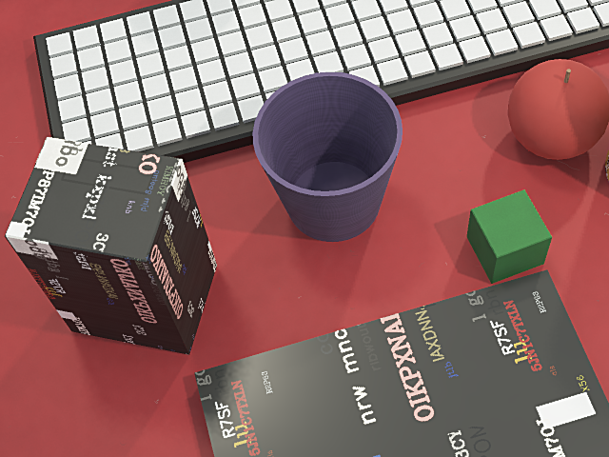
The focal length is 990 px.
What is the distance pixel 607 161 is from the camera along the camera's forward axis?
607 mm

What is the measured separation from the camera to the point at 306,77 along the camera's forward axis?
0.574 metres

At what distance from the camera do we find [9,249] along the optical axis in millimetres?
621

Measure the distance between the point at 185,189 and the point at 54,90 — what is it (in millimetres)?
196

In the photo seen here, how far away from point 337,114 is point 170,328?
0.164 meters

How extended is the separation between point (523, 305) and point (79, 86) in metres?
0.323

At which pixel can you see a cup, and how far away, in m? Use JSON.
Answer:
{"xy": [329, 151], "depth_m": 0.623}

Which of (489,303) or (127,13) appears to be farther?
(127,13)

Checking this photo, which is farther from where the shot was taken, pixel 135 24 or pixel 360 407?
pixel 135 24

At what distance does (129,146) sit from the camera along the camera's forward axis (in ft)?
2.074

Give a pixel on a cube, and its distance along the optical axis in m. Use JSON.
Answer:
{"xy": [508, 236], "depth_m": 0.561}

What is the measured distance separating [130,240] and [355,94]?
6.87 inches

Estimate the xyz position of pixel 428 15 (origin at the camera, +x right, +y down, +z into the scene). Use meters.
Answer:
(0.084, -0.144, 0.666)

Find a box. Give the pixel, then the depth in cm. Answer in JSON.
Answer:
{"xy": [115, 243], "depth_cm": 47.8}

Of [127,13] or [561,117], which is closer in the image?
[561,117]

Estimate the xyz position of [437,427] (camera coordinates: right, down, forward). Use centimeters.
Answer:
(7.2, 10.8, 53.5)

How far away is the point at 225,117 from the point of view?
63.7 centimetres

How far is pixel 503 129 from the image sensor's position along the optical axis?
638 millimetres

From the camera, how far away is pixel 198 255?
560 mm

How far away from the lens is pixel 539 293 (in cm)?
56.8
